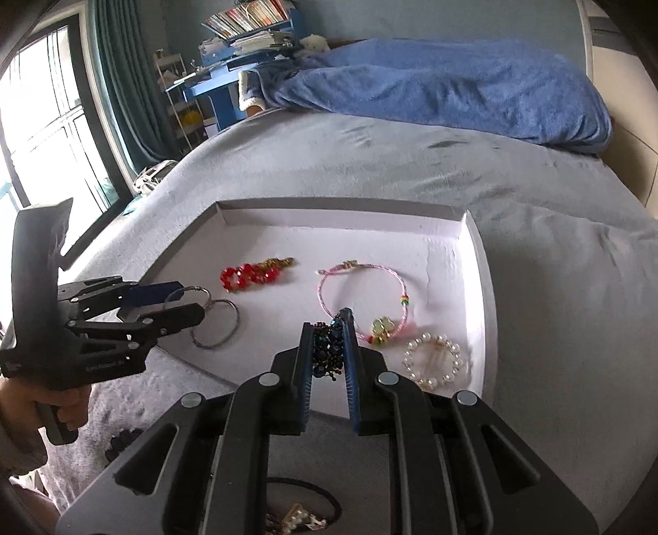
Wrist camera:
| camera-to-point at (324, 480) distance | 10.9 cm |
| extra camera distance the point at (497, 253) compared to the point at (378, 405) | 14.5 cm |
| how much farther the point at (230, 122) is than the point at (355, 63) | 79.9 cm |
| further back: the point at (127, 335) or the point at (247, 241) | The point at (247, 241) |
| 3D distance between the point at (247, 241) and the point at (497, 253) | 27.3 cm |
